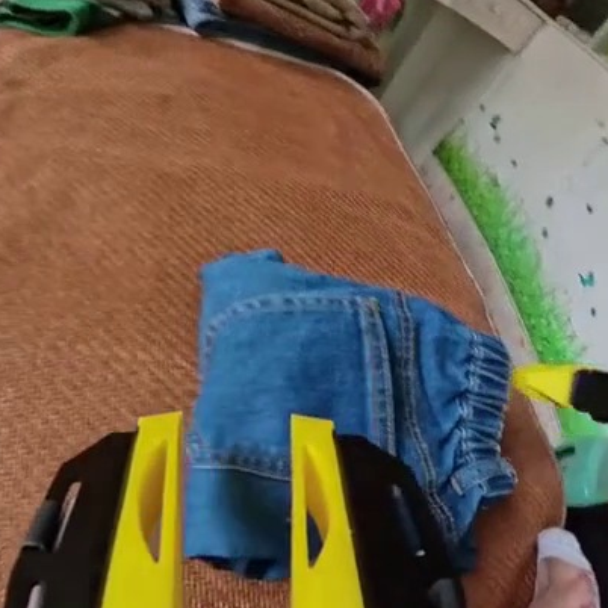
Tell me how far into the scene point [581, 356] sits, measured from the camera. approx. 137.4 centimetres
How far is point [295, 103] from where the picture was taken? approx. 71.2 centimetres
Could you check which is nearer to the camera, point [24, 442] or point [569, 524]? point [24, 442]
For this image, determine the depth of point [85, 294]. approx. 31.5 centimetres
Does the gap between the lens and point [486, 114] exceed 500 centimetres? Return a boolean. false
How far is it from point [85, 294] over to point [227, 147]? approx. 30.3 centimetres
